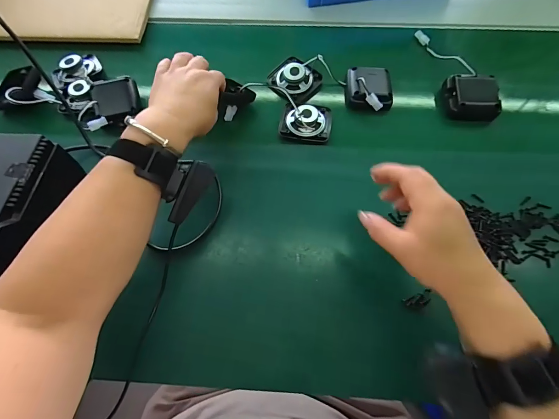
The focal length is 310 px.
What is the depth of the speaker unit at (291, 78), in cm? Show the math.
Edges: (274, 68), (316, 94)
Real size ≈ 7.5 cm
Apparent size = √((316 - 274)² + (94 - 68)²) = 49 px
Depth = focal length × real size / apparent size = 310 × 7.5 / 49 = 47.4 cm
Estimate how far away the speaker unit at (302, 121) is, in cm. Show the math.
Edges: (279, 124), (332, 124)
Real size ≈ 7.5 cm
Apparent size = 332 - 279 = 53 px
Depth = focal length × real size / apparent size = 310 × 7.5 / 53 = 43.9 cm
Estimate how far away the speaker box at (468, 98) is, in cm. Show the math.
Edges: (435, 100), (501, 100)
Real size ≈ 9.5 cm
Apparent size = 501 - 435 = 66 px
Depth = focal length × real size / apparent size = 310 × 9.5 / 66 = 44.6 cm
